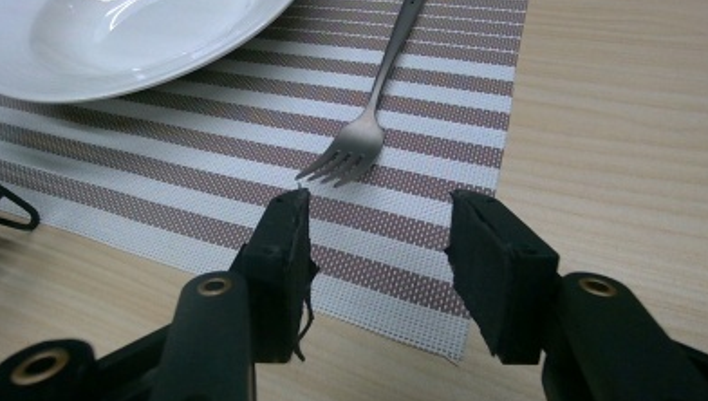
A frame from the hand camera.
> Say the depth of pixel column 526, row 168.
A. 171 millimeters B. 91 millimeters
A
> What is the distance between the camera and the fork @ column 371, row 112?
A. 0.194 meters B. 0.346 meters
A
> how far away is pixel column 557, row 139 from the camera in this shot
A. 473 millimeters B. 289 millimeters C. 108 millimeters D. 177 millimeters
D
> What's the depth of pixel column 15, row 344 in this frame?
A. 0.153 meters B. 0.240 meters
A
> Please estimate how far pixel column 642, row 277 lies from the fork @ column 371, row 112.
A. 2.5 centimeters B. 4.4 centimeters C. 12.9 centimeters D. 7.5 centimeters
C
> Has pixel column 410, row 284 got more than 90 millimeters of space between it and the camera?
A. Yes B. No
A
